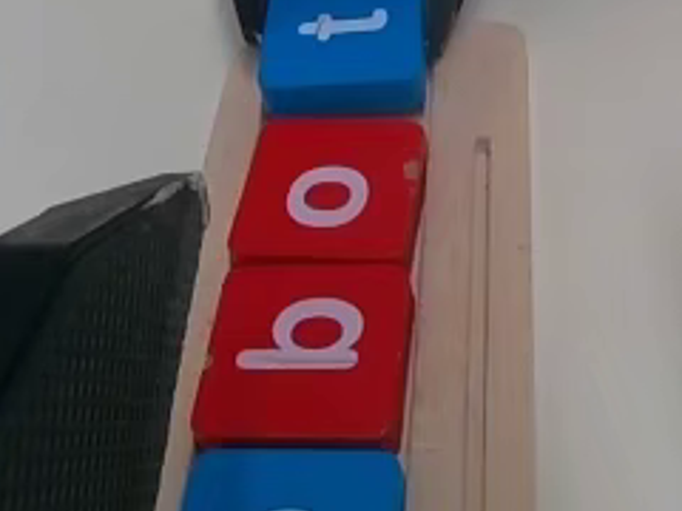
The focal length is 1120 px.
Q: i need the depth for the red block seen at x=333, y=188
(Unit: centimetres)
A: about 19.0cm
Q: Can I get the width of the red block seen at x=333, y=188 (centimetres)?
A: about 3.1cm
